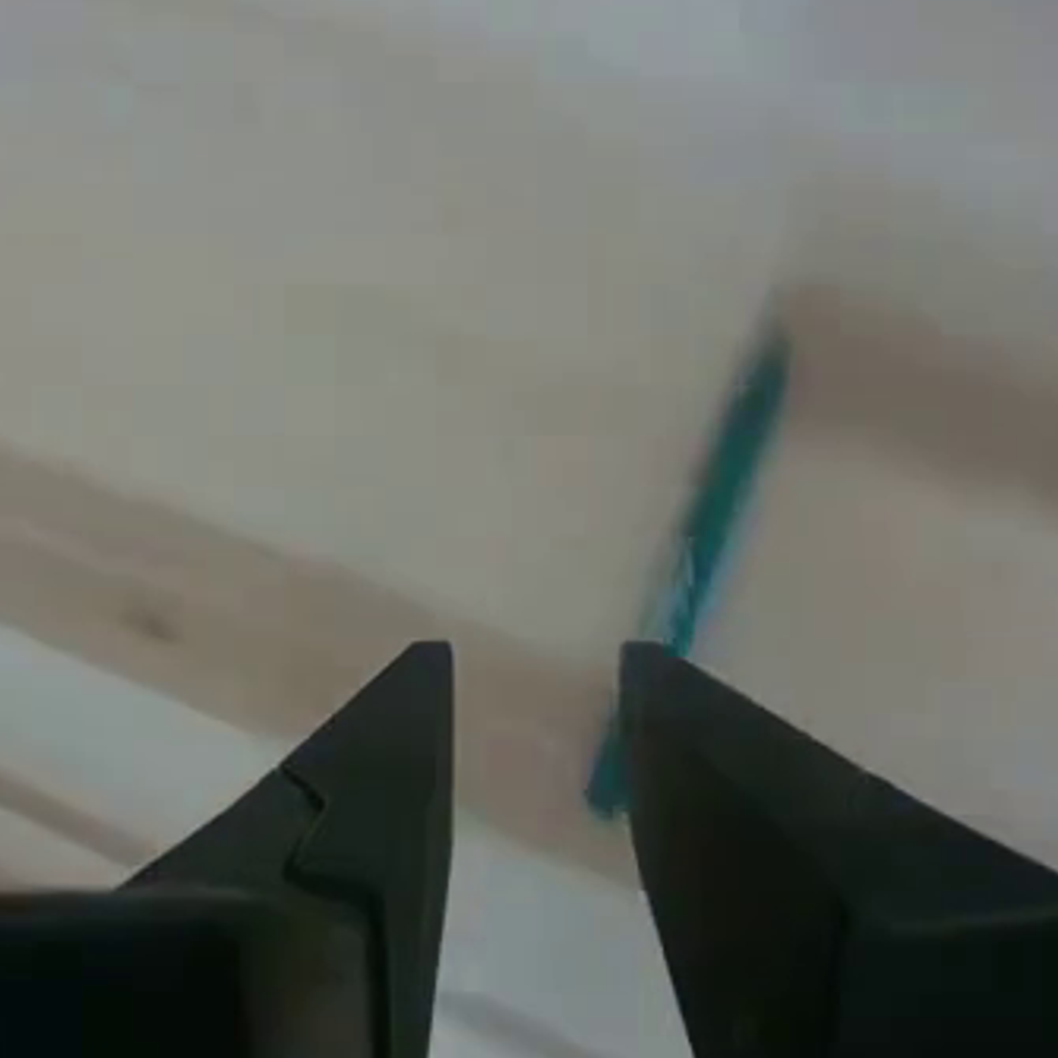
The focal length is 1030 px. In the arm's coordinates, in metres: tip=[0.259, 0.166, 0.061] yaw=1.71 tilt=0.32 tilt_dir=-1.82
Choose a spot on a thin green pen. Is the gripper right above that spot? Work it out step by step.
Thin green pen: at (696, 566)
Going straight down, the gripper lands at: (630, 514)
Gap right in the image ≈ 0.012 m
Gap up in the image ≈ -0.009 m
Image right, in the arm's axes = (cos(yaw), sin(yaw)) = (cos(1.71), sin(1.71)) = (-0.139, 0.990)
Image up, in the arm's axes = (-sin(yaw), cos(yaw)) = (-0.990, -0.139)
Move = gap right · image right + gap up · image up = 0.012 · (-0.139, 0.990) + (-0.009) · (-0.990, -0.139) = (0.007, 0.013) m
Target = tip + move = (0.259, 0.166) + (0.007, 0.013) = (0.266, 0.179) m
Length of the move = √(0.007² + 0.013²) = 0.015 m
Lined up (within 0.02 m)? 0.015 < 0.02, so yes
